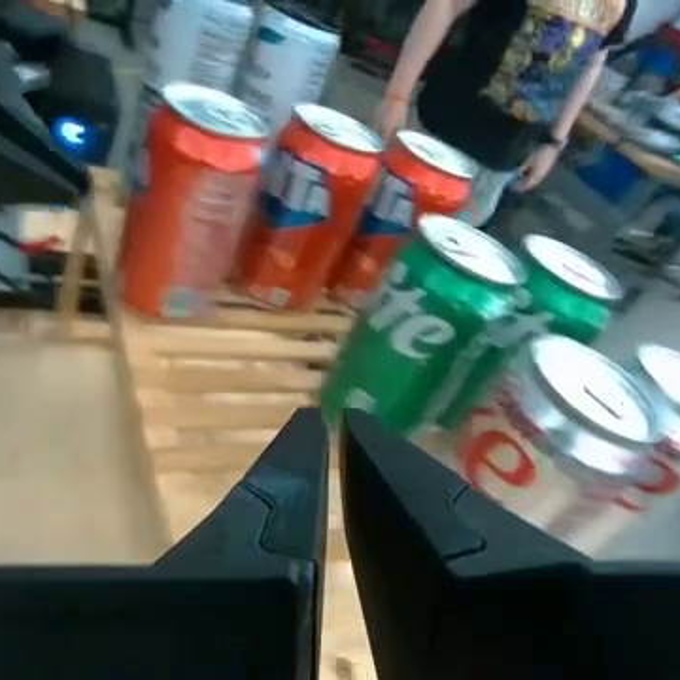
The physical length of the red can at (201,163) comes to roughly 13.2cm.
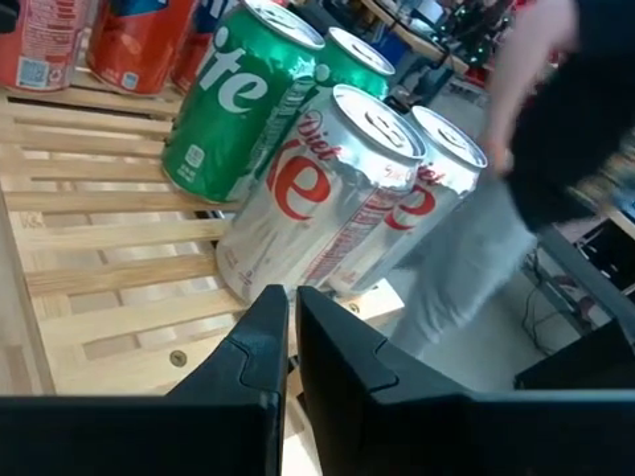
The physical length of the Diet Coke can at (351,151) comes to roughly 12.8cm.
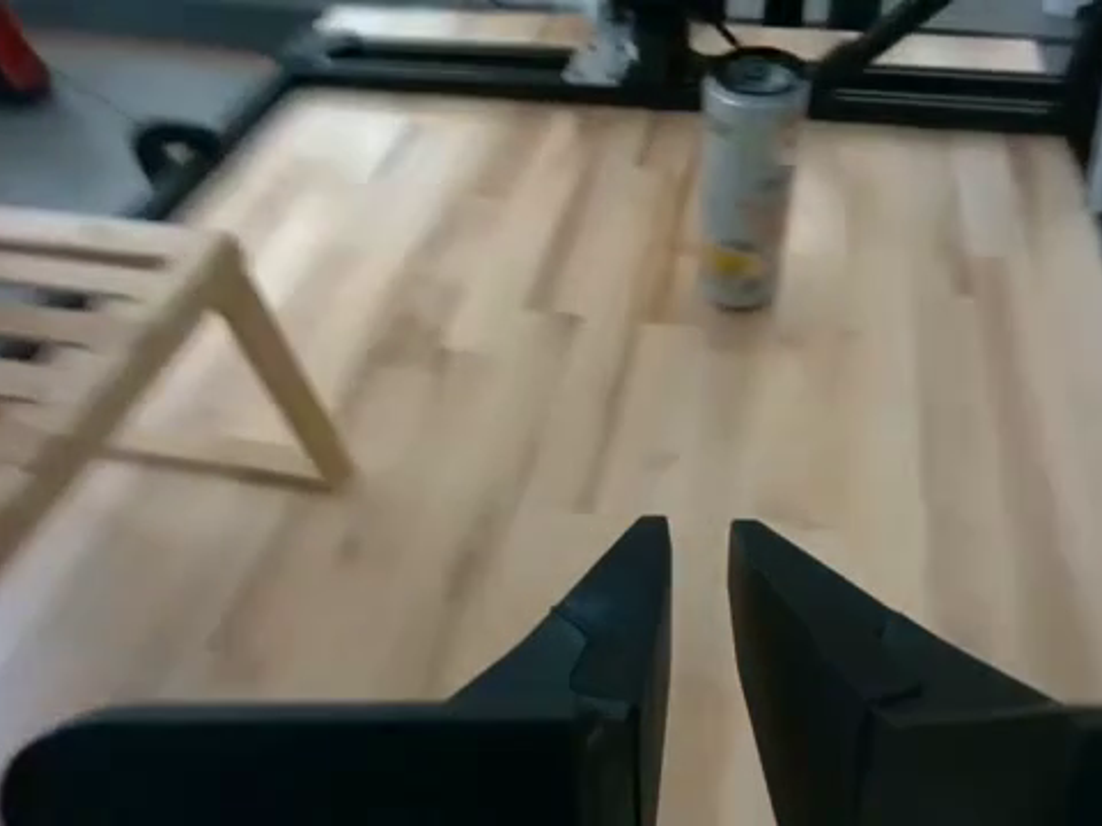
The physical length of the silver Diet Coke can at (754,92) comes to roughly 15.9cm.
